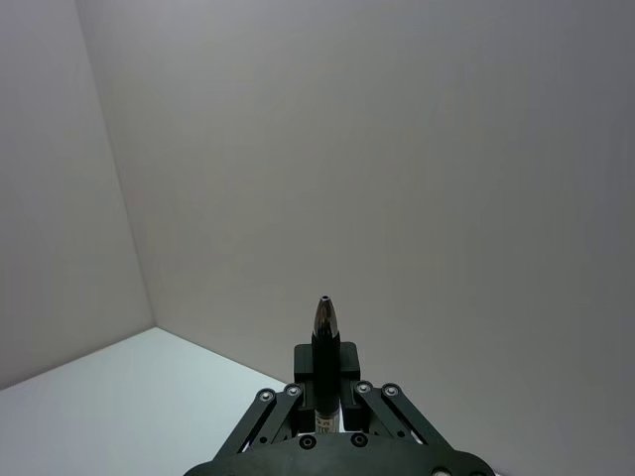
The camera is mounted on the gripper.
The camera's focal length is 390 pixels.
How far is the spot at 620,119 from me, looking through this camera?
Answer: 240 mm
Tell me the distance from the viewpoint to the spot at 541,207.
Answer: 284 mm
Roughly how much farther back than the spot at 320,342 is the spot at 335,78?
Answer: 238 mm
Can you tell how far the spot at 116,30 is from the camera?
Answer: 611 mm
